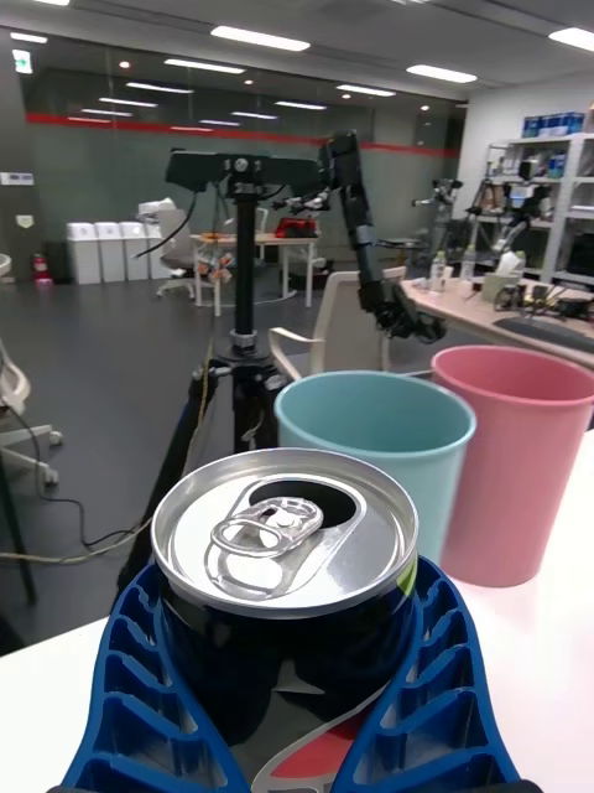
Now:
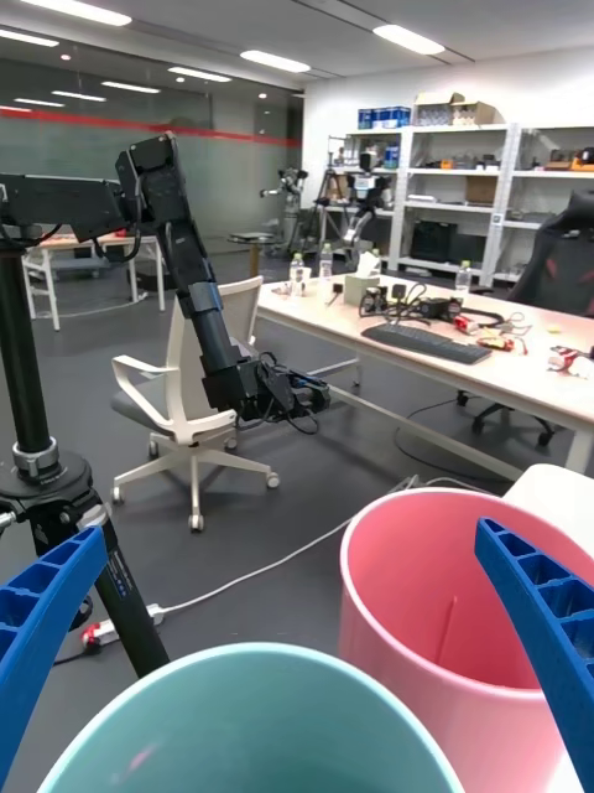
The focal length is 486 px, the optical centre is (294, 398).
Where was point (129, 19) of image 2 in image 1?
[308, 44]
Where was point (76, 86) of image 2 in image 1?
[255, 106]
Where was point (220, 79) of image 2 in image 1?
[384, 94]
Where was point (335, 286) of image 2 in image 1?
[475, 285]
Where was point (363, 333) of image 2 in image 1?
[494, 323]
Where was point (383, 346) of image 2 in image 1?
[511, 334]
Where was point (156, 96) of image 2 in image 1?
[323, 112]
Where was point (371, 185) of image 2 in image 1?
[529, 194]
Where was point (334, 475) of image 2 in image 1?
hidden
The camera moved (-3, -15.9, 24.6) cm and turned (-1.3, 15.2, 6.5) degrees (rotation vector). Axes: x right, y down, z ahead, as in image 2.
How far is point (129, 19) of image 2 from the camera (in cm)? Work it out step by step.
Match in image 1: (308, 44)
Lens distortion: small
Corrected for the turn = (308, 44) rotated by (1.3, -15.2, -6.5) degrees = (132, 20)
Parallax in x = 132 - 129 = 3 px, too small to triangulate
Depth by eye ~ 522.6 cm
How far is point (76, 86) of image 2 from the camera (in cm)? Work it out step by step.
Match in image 1: (255, 106)
Lens distortion: small
Corrected for the turn = (255, 106) rotated by (1.3, -15.2, -6.5) degrees = (80, 84)
Parallax in x = 80 - 76 = 4 px, too small to triangulate
Depth by eye ~ 594.0 cm
